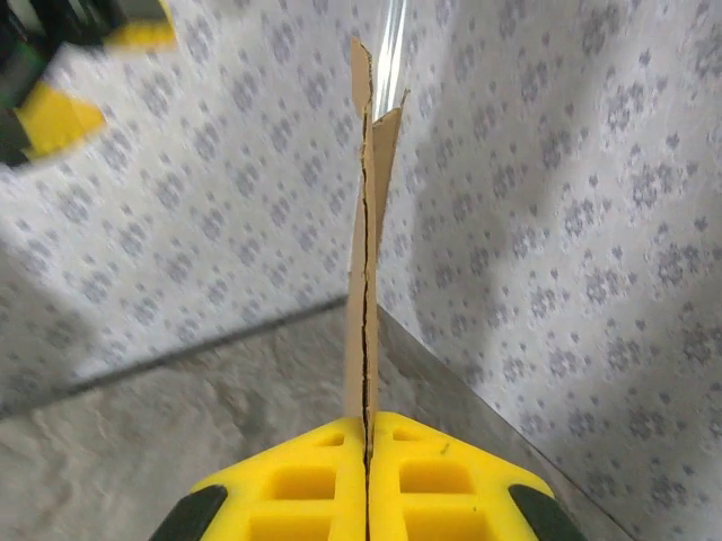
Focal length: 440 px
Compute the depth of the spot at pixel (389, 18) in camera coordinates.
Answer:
0.668 meters.
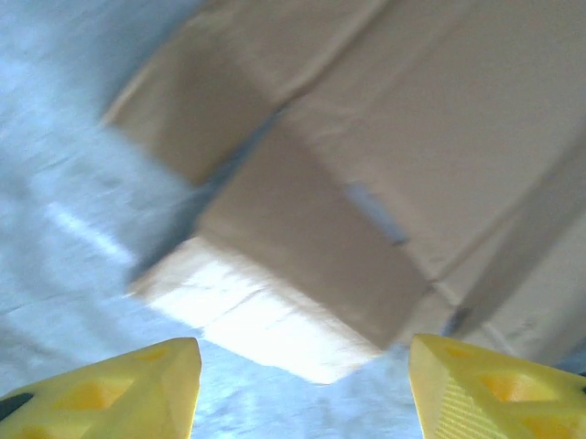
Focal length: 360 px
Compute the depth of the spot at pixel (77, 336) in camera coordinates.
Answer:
0.163 meters.
